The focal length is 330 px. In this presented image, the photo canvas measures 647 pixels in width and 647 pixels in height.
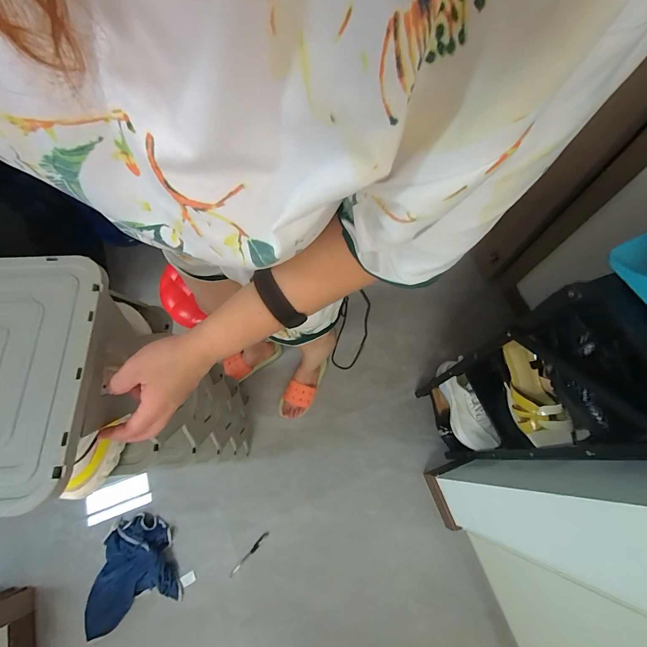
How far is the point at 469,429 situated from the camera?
892 mm

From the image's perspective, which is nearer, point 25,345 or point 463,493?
point 25,345

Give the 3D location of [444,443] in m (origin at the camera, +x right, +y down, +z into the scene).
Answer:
(0.391, 0.389, 1.075)

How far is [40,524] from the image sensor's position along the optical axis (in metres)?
1.055

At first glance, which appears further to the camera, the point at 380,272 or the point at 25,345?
the point at 25,345

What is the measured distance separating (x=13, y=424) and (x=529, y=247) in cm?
143.8

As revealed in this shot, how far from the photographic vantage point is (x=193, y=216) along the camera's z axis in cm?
20.4

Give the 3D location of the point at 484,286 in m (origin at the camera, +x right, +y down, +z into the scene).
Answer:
(0.660, -0.150, 1.362)

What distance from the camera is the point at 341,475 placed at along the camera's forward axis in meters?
1.077

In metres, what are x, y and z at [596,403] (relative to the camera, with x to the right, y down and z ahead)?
(0.391, 0.115, 0.477)

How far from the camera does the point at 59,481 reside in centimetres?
28.9

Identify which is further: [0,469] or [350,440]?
[350,440]

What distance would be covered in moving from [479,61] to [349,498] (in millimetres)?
1136

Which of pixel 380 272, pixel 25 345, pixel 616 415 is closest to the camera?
pixel 380 272

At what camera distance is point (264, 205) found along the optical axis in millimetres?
198

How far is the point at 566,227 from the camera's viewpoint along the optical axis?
1085 mm

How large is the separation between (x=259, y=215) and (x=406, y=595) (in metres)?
1.153

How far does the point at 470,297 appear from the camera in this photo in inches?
53.29

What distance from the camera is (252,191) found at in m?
0.191

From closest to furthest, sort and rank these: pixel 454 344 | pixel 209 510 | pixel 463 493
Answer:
pixel 463 493
pixel 209 510
pixel 454 344

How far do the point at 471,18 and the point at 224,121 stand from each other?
105 mm

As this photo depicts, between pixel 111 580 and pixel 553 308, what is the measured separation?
1.292 meters

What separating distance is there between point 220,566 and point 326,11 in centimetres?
122.5
